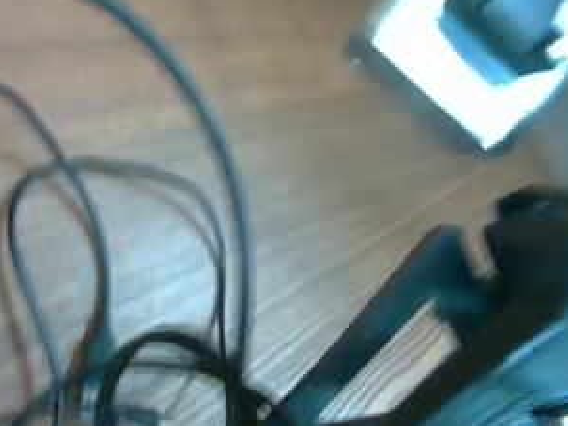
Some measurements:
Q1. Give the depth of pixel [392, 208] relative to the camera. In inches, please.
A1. Roughly 20.6in from the viewpoint.

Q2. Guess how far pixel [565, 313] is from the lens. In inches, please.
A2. Roughly 3.7in.

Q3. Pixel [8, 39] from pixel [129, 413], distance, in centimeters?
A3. About 19.0cm apart.

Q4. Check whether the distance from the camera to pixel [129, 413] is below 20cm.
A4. No

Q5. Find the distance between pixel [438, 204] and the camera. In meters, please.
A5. About 0.584m.

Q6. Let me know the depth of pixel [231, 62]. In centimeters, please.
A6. The depth is 43.1cm.

